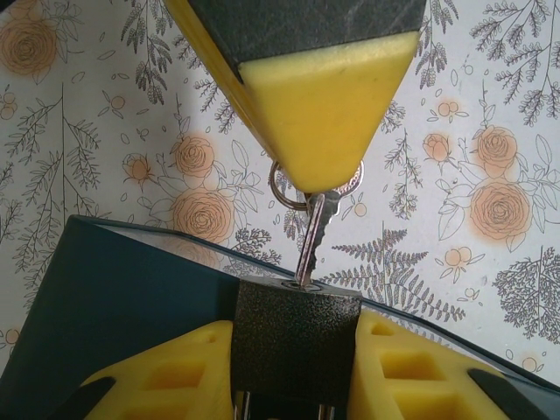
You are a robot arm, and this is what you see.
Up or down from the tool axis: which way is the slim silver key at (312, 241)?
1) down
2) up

2)

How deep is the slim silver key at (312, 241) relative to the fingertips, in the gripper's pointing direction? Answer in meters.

0.010 m

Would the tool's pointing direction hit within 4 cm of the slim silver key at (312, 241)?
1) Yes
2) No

1)

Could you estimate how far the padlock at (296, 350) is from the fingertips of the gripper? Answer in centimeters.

1.1 cm

